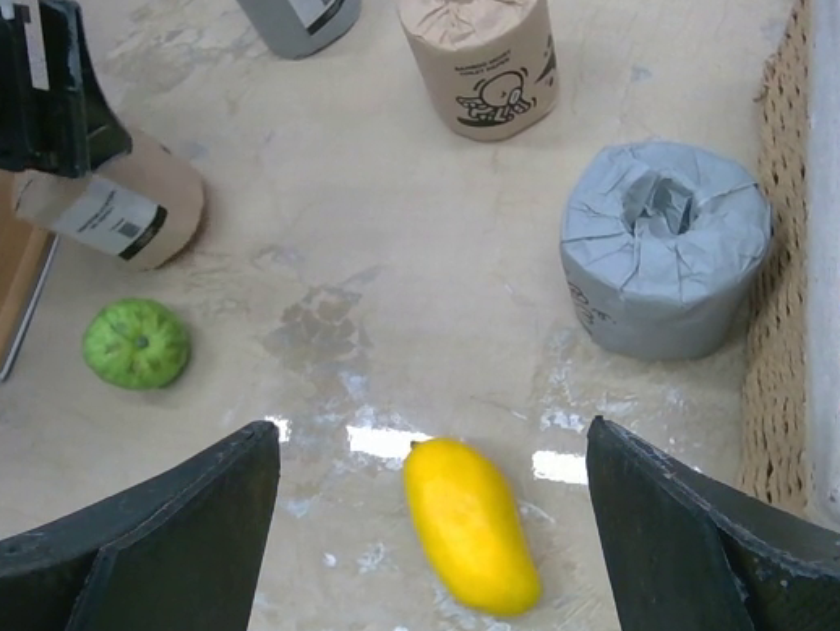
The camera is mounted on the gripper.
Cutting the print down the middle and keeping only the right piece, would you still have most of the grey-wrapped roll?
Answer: yes
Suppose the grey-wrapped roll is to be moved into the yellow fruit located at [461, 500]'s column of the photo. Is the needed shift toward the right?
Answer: no
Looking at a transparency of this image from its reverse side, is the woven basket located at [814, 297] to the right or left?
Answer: left
